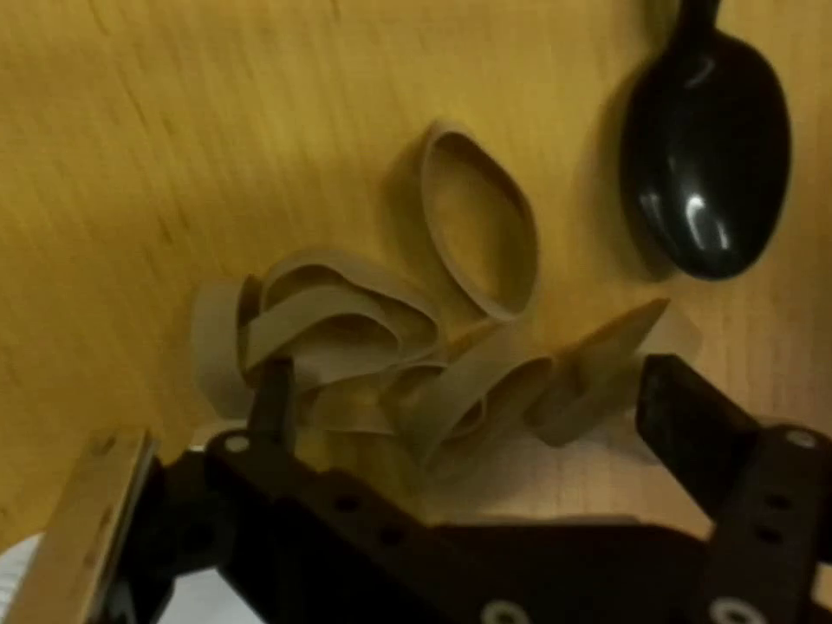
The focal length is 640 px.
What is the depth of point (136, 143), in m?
0.17
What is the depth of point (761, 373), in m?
0.18
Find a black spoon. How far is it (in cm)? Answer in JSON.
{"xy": [705, 148], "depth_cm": 14.3}
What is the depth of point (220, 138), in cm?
16.3
